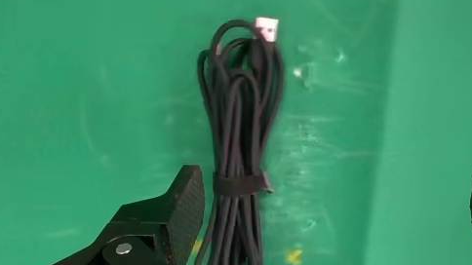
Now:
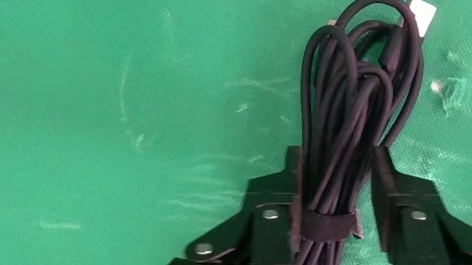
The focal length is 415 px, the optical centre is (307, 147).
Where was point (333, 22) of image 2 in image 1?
[209, 47]
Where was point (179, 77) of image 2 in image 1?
[120, 106]
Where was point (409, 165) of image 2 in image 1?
[293, 132]
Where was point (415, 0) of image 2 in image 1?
[260, 19]
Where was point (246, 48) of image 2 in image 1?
[161, 76]
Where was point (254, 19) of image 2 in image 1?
[161, 56]
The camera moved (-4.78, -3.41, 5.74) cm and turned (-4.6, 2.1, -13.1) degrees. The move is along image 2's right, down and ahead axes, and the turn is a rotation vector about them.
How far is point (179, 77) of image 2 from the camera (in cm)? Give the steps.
Match in image 1: (120, 106)
Lens distortion: small
Corrected for the turn = (120, 106) rotated by (4.6, -2.1, 13.1) degrees = (117, 27)
Disparity in x = 117 − 179 = -62 px
Pixels from centre = 117 − 307 = -190 px
Depth = (focal length × move right − pixels from centre × move ahead) / disparity = (415 × (-4.78) − (-190) × 5.74) / (-62) = (-1983.7 − (-1090.6)) / (-62) = -893.1 / (-62) = 14.4 cm
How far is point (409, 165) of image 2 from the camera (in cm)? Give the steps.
Match in image 1: (293, 132)
Lens distortion: small
Corrected for the turn = (293, 132) rotated by (4.6, -2.1, 13.1) degrees = (285, 94)
Disparity in x = 285 − 409 = -124 px
Pixels from centre = 285 − 307 = -22 px
Depth = (focal length × move right − pixels from centre × move ahead) / disparity = (415 × (-4.78) − (-22) × 5.74) / (-124) = (-1983.7 − (-126.28)) / (-124) = -1857.42 / (-124) = 15.0 cm
